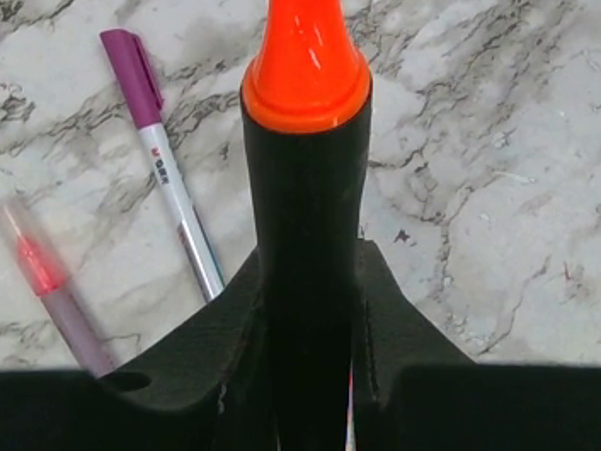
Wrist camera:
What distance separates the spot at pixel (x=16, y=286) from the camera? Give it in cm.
27.8 centimetres
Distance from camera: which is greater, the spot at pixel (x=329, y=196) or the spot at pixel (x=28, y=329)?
the spot at pixel (x=28, y=329)
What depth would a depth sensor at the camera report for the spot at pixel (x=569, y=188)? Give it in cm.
29.5 centimetres
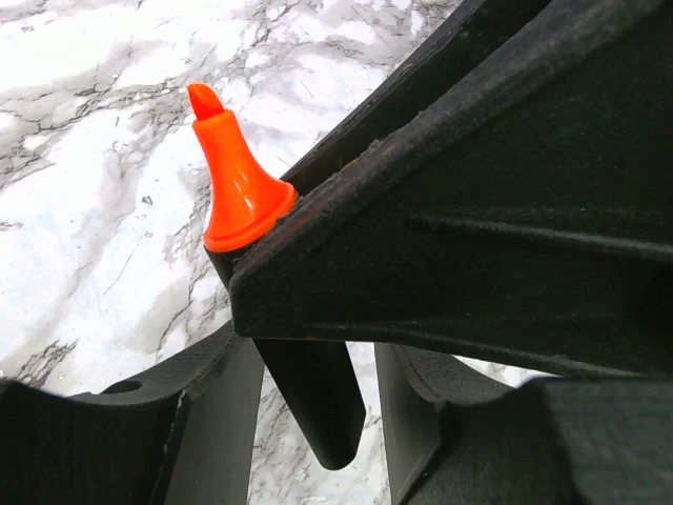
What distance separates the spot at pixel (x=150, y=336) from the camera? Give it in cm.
25.9 centimetres
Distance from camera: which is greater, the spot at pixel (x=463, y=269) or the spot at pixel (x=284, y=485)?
the spot at pixel (x=284, y=485)
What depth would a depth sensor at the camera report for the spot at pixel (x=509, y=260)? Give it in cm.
6.3 centimetres
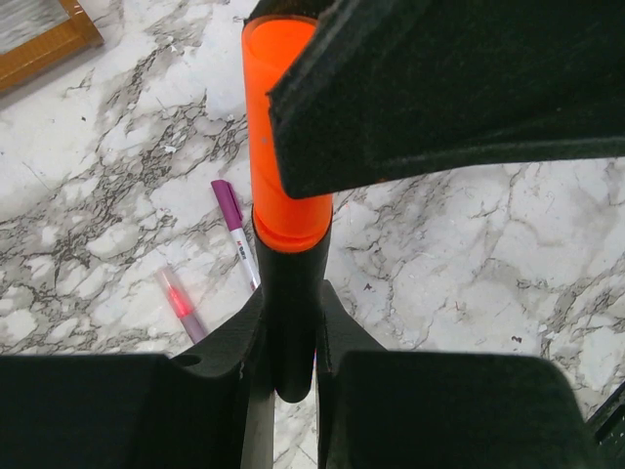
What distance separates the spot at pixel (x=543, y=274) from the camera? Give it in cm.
33.2 centimetres
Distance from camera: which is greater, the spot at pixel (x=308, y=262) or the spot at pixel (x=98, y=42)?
the spot at pixel (x=98, y=42)
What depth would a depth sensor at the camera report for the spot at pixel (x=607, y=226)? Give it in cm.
34.4 centimetres
